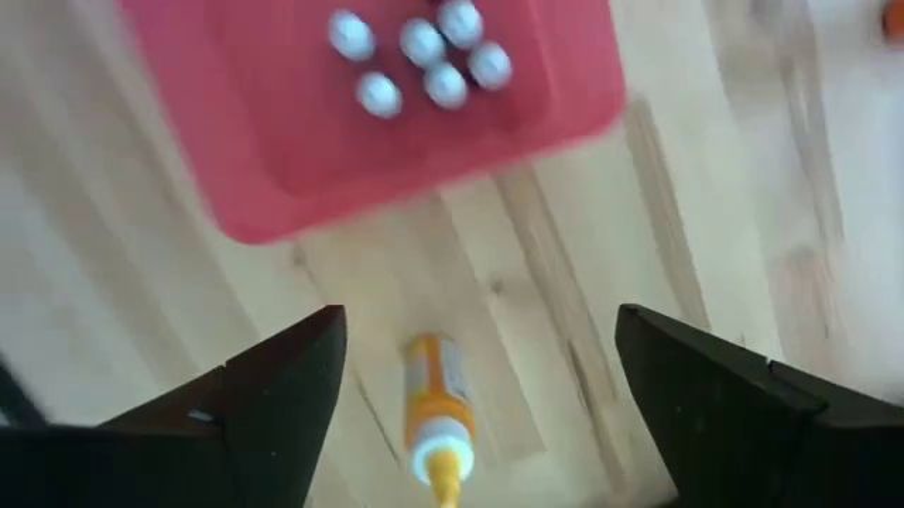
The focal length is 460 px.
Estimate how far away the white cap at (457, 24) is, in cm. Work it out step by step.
True size ~ 2.0 cm
Opposite edges: (439, 24), (482, 24)
Size in pixels = 482 - 439 = 43 px
Distance = focal length * true size / size in pixels = 460 * 2.0 / 43 = 21.4 cm
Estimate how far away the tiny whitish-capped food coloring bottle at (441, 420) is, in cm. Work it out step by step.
True size ~ 3.2 cm
Opposite edges: (405, 421), (473, 420)
Size in pixels = sqrt((473 - 405)**2 + (421 - 420)**2) = 68 px
Distance = focal length * true size / size in pixels = 460 * 3.2 / 68 = 21.6 cm
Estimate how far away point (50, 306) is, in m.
0.259
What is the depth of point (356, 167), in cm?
25.7
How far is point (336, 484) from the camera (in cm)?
30.6
